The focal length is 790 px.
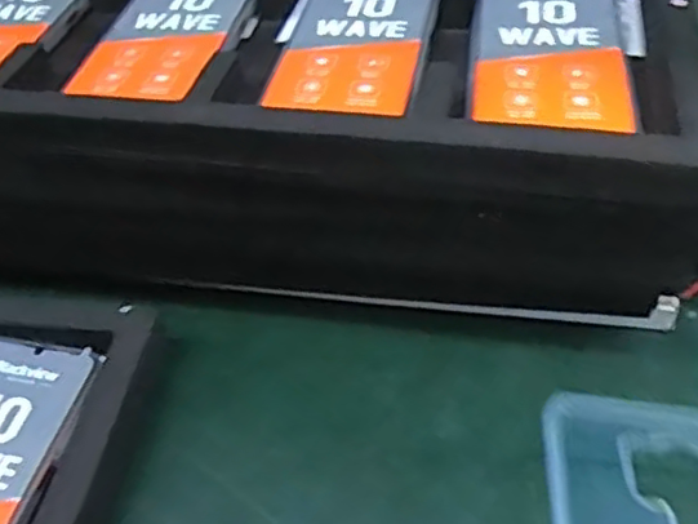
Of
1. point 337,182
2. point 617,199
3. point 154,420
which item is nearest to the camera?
point 617,199

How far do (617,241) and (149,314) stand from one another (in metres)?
0.257

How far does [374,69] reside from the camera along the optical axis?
0.421m

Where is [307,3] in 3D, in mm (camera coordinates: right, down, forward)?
(-26, -162, 488)

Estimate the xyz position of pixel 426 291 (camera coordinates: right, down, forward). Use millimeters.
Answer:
(43, 16, 443)

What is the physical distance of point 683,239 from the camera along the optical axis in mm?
362

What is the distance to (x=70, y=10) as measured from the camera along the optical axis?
0.504 m

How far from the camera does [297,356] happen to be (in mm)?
461

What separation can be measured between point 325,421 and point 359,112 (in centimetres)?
16.5

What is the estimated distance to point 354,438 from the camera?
1.376ft

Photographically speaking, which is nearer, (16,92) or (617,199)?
(617,199)

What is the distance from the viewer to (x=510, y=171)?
349 millimetres

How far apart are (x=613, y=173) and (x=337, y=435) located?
19.5 centimetres

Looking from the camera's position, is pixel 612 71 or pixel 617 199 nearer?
pixel 617 199

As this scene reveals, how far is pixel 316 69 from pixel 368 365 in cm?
16.8

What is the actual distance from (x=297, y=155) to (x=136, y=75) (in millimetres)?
124

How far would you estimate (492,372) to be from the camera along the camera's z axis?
0.442 m

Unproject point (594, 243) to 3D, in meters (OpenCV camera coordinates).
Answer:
(0.115, -0.009, 0.374)

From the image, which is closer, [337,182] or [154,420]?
[337,182]

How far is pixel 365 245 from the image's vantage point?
0.420 metres

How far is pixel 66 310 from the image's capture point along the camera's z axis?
464 mm

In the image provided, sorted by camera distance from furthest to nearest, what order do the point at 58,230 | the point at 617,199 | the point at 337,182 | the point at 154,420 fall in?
the point at 58,230 → the point at 154,420 → the point at 337,182 → the point at 617,199

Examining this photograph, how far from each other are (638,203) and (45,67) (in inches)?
12.74
